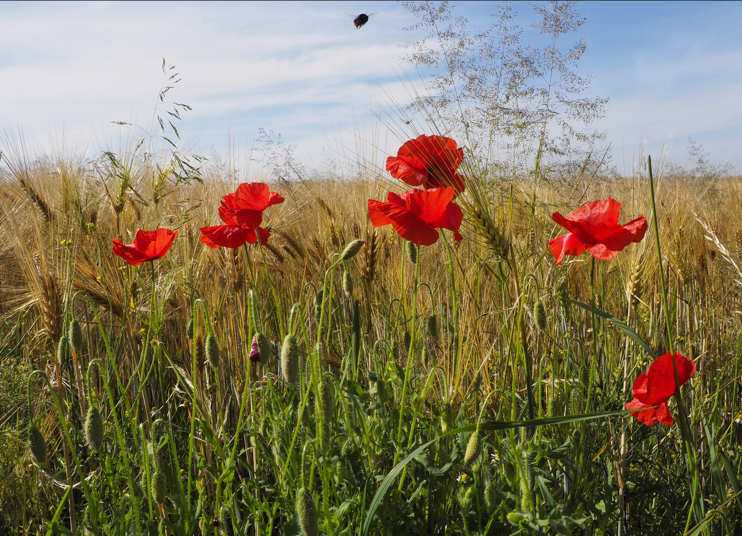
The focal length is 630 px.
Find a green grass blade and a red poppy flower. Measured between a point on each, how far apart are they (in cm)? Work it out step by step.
Green grass blade: pixel (619, 325), depth: about 39.0 cm
Red poppy flower: pixel (596, 231), depth: about 43.2 cm
Gap in the image plane: about 6.1 cm
Depth gap = 43.2 - 39.0 = 4.2 cm
Total distance = sqrt(gap in the image plane^2 + depth gap^2) = sqrt(6.1^2 + 4.2^2) = 7.4 cm
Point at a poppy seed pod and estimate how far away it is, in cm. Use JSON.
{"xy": [289, 359], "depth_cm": 34.1}
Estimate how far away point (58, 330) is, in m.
0.49
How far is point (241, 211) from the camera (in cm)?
51.2
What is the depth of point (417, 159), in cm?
47.2
